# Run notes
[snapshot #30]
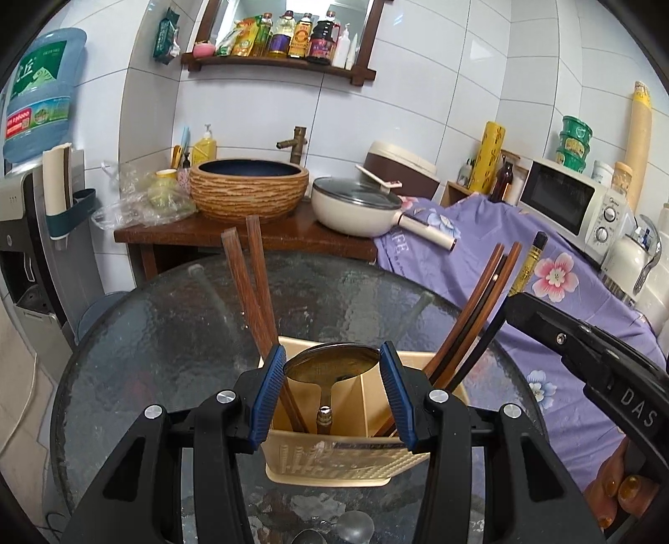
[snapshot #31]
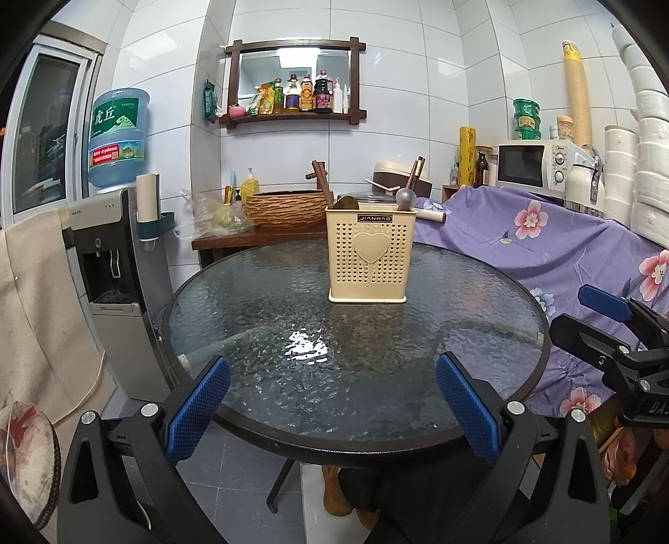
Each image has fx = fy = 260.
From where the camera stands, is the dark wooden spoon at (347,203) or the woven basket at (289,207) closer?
Between the dark wooden spoon at (347,203) and the woven basket at (289,207), the one that comes first in depth is the dark wooden spoon.
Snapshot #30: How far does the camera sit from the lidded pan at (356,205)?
In camera coordinates, the lidded pan at (356,205) has a depth of 663 millimeters.
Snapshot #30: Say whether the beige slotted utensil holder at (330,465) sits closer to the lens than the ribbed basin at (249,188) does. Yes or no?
Yes
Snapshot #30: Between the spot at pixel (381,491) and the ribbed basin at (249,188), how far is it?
The direct distance between the ribbed basin at (249,188) and the spot at pixel (381,491) works out to 665 millimeters.
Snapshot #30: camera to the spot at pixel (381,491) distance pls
The camera is separated from the spot at pixel (381,491) by 208 millimeters.
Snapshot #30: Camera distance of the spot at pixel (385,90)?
The spot at pixel (385,90) appears at a camera distance of 844 millimeters.
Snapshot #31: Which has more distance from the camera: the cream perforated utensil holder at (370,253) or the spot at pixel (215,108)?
Of the two, the spot at pixel (215,108) and the cream perforated utensil holder at (370,253), the farther is the spot at pixel (215,108).
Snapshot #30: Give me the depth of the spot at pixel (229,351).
The spot at pixel (229,351) sits 337 millimeters from the camera.
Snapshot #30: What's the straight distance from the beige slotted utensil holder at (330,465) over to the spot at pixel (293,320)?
The actual distance between the beige slotted utensil holder at (330,465) and the spot at pixel (293,320) is close to 285 millimeters.
